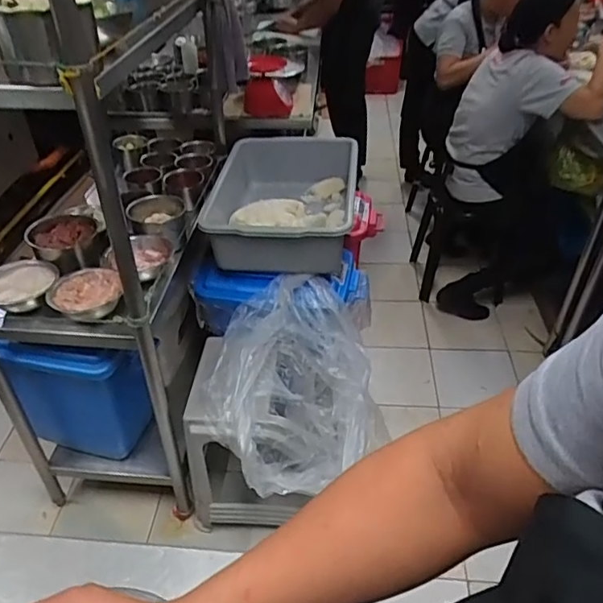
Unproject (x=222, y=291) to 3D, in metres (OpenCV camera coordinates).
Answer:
(-0.233, -0.031, 1.606)

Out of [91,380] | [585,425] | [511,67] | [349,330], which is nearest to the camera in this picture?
[585,425]

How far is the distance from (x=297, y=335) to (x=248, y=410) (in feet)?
0.847

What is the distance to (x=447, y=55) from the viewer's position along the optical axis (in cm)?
228.5

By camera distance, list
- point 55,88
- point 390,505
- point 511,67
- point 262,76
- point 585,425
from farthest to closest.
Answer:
point 262,76, point 511,67, point 55,88, point 390,505, point 585,425

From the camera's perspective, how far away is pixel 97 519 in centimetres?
171.2

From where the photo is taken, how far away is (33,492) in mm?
1729

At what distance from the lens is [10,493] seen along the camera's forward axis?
1.728 m

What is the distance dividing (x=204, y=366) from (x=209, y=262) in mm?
362

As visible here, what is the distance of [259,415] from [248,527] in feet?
1.443

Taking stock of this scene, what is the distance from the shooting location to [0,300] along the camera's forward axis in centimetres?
123.2

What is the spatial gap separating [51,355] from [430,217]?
1.662 metres

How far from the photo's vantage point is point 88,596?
1.371 ft

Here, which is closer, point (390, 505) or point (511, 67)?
point (390, 505)

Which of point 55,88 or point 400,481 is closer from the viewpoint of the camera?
point 400,481

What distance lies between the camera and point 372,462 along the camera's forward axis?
0.435 metres

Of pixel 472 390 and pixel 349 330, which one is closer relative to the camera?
pixel 349 330

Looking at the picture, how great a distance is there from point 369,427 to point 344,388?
129mm

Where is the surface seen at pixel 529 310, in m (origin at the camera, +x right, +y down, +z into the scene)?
(0.961, 0.038, 2.335)

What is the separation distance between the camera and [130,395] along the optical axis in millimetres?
1435

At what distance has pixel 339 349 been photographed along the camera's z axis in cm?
151.4

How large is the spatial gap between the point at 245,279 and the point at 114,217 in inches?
23.55

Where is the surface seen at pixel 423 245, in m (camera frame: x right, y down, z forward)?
(0.556, -0.252, 2.504)
